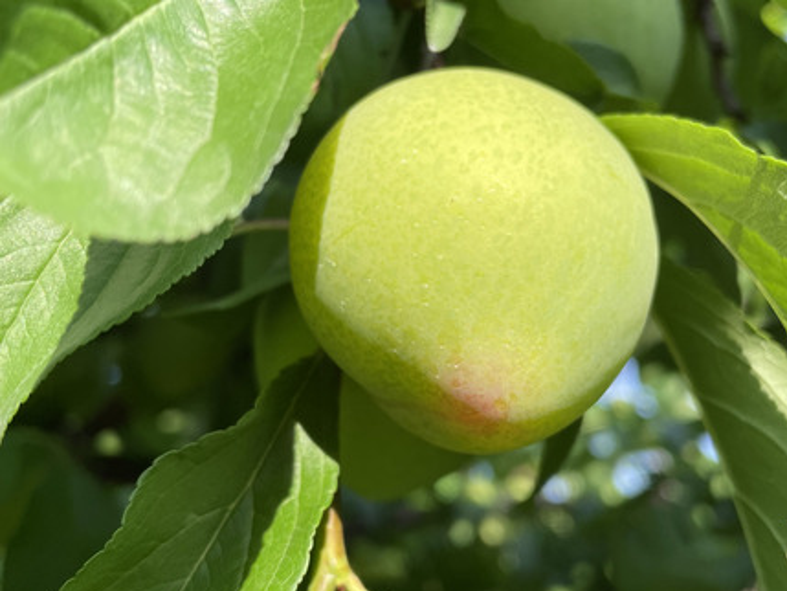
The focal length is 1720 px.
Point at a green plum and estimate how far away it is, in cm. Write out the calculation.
Position in the image: (474, 256)
Endpoints: (393, 83), (558, 428)
Apparent size = √((558 - 393)² + (428 - 83)²) = 382 px
Actual size ≈ 4.5 cm
Distance = focal length × actual size / apparent size = 1720 × 4.5 / 382 = 20.3 cm
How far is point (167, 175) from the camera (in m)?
0.175
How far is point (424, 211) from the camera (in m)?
0.198
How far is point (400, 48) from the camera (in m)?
0.269
